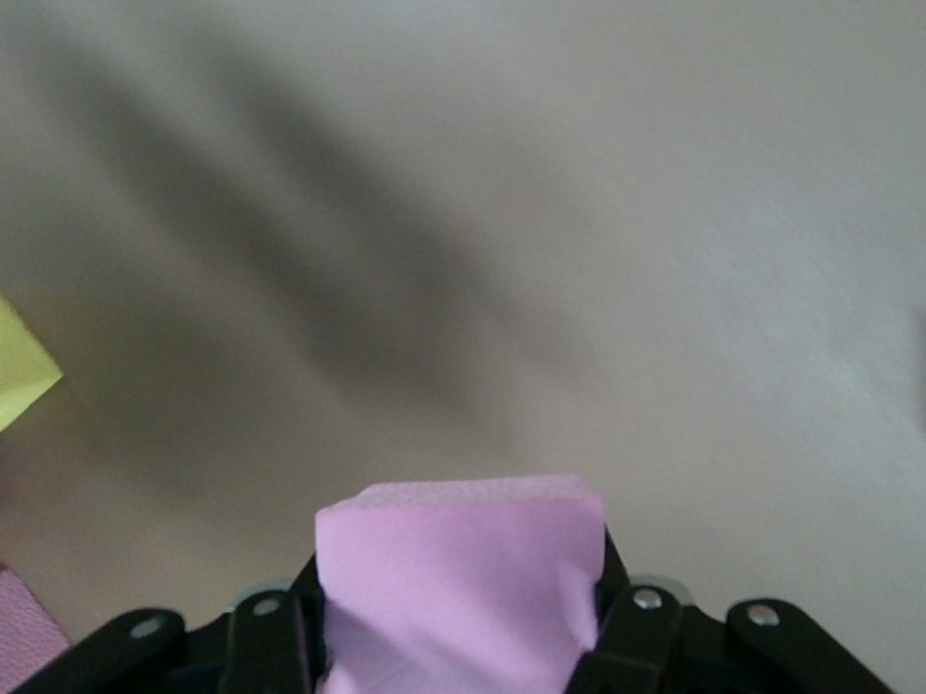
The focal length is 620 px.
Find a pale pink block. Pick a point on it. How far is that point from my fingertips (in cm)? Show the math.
Where the fingertips would meet: pixel (471, 539), depth ≈ 16.4 cm
Pale pink block: pixel (456, 584), depth ≈ 11.9 cm
Ahead = object depth - fingertip depth = 11.9 - 16.4 = -4.5 cm
Right of the fingertips ≈ 0.0 cm
Down from the fingertips ≈ -0.8 cm
Distance = √(ahead² + right² + down²) = √((-4.5)² + 0.0² + (-0.8)²) = 4.6 cm
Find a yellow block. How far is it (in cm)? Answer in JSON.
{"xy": [26, 371], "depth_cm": 33.0}
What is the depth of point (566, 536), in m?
0.121
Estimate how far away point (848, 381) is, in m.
0.281
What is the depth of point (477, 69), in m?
0.287
